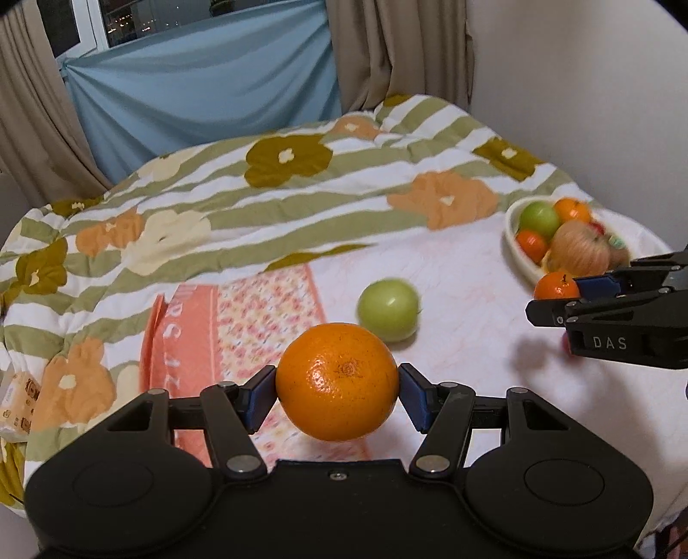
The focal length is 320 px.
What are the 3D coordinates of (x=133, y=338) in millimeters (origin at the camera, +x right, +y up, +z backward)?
(-433, -83, -575)

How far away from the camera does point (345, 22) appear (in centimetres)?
88.4

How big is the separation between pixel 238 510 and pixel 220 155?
108.8 cm

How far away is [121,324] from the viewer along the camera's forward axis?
1.987ft

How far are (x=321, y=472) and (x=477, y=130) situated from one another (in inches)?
47.32

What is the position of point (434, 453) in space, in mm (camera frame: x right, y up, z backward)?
(22, -36, -67)

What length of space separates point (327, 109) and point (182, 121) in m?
0.680

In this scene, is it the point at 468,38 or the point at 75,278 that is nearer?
the point at 75,278

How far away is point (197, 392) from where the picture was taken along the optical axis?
0.266m

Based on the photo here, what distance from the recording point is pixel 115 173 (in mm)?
1157

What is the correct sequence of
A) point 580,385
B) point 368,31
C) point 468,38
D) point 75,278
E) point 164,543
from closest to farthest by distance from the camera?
point 164,543 < point 580,385 < point 75,278 < point 368,31 < point 468,38

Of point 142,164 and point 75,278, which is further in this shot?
point 142,164

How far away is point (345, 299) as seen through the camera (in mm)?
325

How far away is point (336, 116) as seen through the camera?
1389 millimetres

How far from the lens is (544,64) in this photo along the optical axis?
0.757m

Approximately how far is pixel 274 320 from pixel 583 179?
1187 mm

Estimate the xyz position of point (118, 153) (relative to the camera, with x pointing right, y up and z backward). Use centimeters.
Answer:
(-101.4, 67.2, -111.1)

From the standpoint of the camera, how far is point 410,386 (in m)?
0.127

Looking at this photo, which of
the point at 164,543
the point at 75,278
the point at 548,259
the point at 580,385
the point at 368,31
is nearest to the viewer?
the point at 164,543

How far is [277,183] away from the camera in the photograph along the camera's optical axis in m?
0.831

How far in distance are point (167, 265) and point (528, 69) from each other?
4.647ft

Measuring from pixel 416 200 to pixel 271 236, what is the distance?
357 mm
